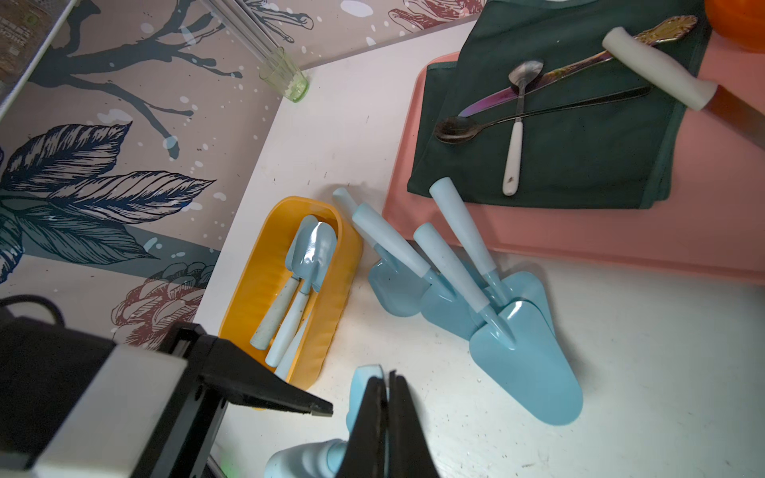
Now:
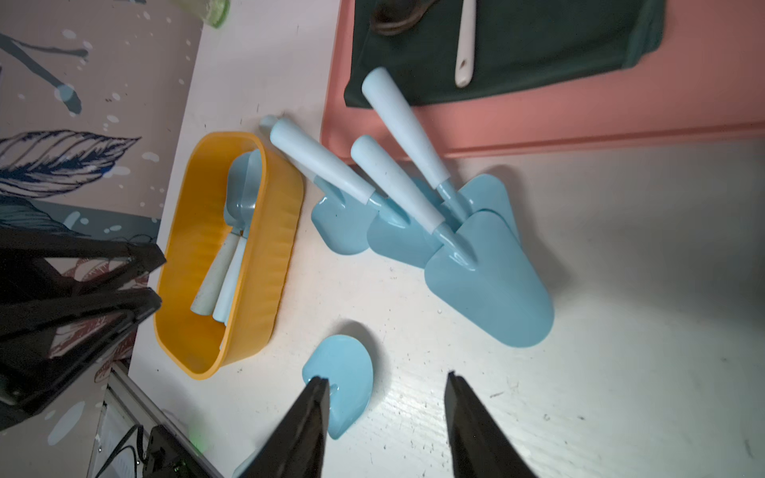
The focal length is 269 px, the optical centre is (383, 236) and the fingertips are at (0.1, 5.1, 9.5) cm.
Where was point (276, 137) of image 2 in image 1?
[357, 217]
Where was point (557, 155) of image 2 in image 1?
[585, 264]
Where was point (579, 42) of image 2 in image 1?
[604, 181]
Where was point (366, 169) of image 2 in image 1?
[426, 250]
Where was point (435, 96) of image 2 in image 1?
[485, 198]
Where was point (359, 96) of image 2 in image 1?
[421, 186]
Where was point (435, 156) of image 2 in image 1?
[484, 249]
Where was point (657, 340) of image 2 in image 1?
[671, 436]
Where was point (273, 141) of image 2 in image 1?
[354, 219]
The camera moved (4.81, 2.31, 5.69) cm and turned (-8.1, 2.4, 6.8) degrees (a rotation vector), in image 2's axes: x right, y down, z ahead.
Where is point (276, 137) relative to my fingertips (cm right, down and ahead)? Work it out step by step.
Same point in image 1: (357, 217)
Lens distortion: small
With the camera's turn undone = (357, 217) rotated by (8.1, -2.4, -6.8) degrees = (341, 182)
Disparity in x = 341 − 276 = 65 px
Pixels from centre = 341 − 383 = -42 px
Depth = (focal length × move right − pixels from centre × move ahead) / disparity = (269 × 4.81 − (-42) × 5.69) / 65 = (1293.89 − (-238.98)) / 65 = 1532.87 / 65 = 23.6 cm
Right of the camera ≈ -9.4 cm
Down from the camera ≈ -8.1 cm
From the fingertips = (right, down, depth) − fingertips = (-9.4, -8.1, 23.6) − (0.1, 5.1, 9.5) = (-9.5, -13.2, 14.1) cm
Is that point where the fingertips would close? no
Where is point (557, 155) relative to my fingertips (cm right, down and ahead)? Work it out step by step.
Same point in image 1: (585, 264)
Lens distortion: small, but non-square pixels can throw off triangulation
Depth by eye ≈ 19.8 cm
Right of the camera ≈ 12.8 cm
Down from the camera ≈ -5.6 cm
From the fingertips = (right, down, depth) − fingertips = (12.8, -5.6, 19.8) − (0.1, 5.1, 9.5) = (12.7, -10.7, 10.3) cm
Is that point where the fingertips would close? no
